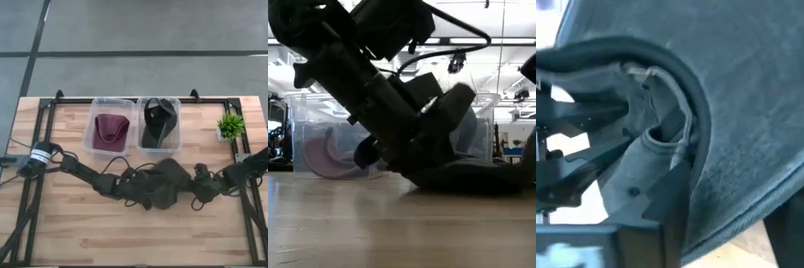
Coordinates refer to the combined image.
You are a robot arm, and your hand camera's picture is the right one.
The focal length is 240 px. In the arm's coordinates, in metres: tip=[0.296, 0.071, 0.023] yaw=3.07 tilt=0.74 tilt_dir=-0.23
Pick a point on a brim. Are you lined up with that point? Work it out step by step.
Brim: at (779, 112)
Spot straight below the gripper: (728, 175)
Gap right in the image ≈ 0.019 m
Gap up in the image ≈ 0.030 m
Image right, in the arm's axes = (cos(yaw), sin(yaw)) = (cos(3.07), sin(3.07)) = (-0.997, 0.072)
Image up, in the arm's axes = (-sin(yaw), cos(yaw)) = (-0.072, -0.997)
Move = gap right * image right + gap up * image up = 0.019 * (-0.997, 0.072) + 0.030 * (-0.072, -0.997) = (-0.021, -0.029) m
Target = tip + move = (0.296, 0.071) + (-0.021, -0.029) = (0.275, 0.042) m
Length of the move = sqrt((-0.021)^2 + (-0.029)^2) = 0.036 m
Lined up (within 0.02 m)? 0.036 >= 0.02, so no
